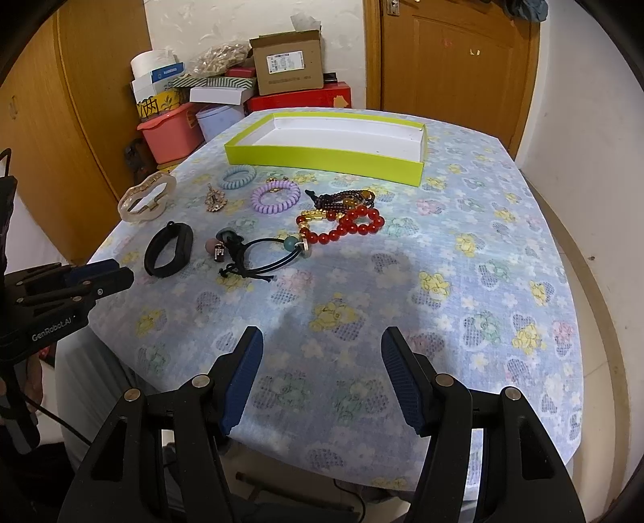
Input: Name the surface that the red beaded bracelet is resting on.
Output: The floral tablecloth on the table.
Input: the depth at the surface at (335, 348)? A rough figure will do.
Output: 16 centimetres
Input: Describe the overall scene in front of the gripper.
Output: A table covered with a pale blue floral cloth holds several bracelets and hair ties, along with an open white tray with yellow-green sides. Behind it are stacked boxes and plastic containers, a wooden cabinet and a wooden door. Black gripper fingers reach in from the bottom, and another black device is at the left edge.
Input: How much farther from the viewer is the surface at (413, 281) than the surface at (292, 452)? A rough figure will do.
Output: 7 centimetres
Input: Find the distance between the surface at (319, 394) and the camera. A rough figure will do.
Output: 14 centimetres
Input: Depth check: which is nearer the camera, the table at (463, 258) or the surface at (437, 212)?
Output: The table at (463, 258)
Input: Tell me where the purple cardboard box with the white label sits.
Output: The box with the white label is brown, not purple; it sits on the stack behind the table.
